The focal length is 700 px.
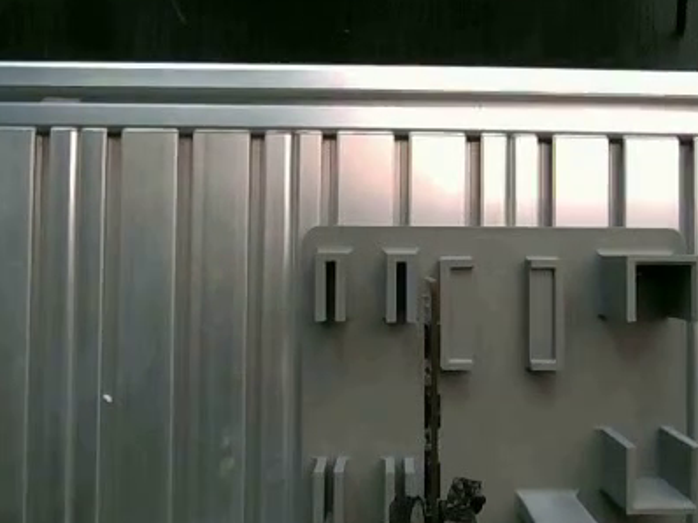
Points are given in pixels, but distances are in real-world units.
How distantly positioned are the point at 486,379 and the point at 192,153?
20.3cm

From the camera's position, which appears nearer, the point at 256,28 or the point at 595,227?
the point at 595,227

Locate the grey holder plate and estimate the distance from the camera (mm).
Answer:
[495,418], 372 mm

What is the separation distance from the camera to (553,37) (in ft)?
3.837

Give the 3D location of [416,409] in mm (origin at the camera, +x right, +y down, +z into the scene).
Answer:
(36, 79, 374)

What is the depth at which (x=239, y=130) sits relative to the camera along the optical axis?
38.6 centimetres

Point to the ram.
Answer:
(432, 385)

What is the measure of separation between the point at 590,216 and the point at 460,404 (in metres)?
0.125

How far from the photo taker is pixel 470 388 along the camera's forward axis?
1.224 ft

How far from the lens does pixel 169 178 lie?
0.387 meters

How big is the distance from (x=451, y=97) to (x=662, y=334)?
0.566ft

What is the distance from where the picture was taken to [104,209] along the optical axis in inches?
15.29

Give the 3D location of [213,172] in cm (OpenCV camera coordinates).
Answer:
(-7.4, -4.9, 38.6)

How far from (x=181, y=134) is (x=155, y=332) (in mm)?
110

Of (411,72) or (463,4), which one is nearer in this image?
(411,72)

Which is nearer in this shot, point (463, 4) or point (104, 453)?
point (104, 453)

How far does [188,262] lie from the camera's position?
1.268ft

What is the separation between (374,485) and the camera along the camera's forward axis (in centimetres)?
37.5

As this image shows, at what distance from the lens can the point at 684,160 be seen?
0.379m
